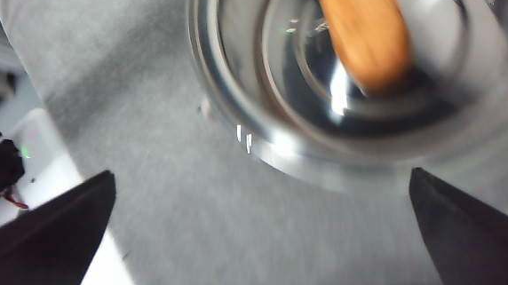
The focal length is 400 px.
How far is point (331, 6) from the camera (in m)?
0.286
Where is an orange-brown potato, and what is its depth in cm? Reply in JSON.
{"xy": [364, 25], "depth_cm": 26.9}
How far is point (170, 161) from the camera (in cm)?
40.9
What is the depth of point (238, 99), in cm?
25.7
